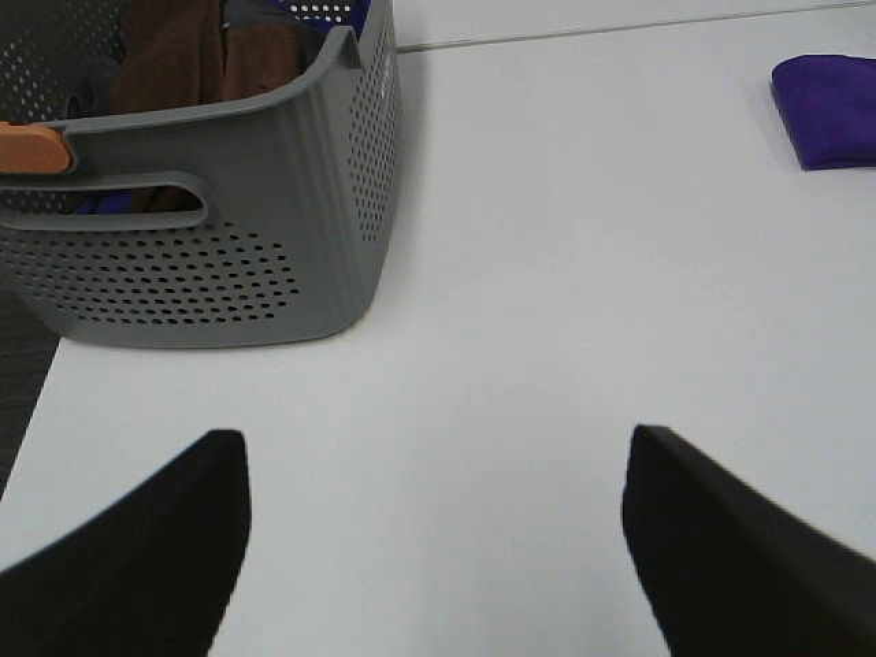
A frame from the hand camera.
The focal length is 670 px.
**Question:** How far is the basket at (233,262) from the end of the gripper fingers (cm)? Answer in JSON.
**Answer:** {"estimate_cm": 29.7}

